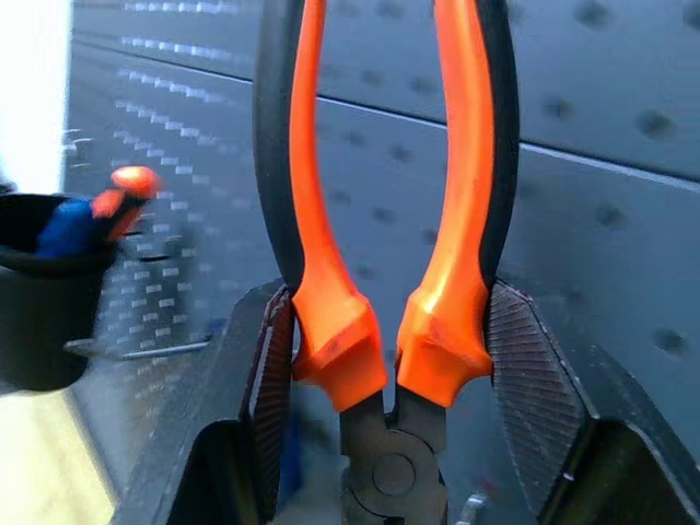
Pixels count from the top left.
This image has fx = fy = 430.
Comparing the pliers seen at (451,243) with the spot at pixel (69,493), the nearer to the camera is the pliers seen at (451,243).
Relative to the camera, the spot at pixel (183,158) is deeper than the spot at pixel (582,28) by 177mm.
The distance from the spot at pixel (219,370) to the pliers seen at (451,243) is 49mm.
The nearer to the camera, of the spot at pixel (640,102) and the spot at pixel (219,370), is the spot at pixel (219,370).
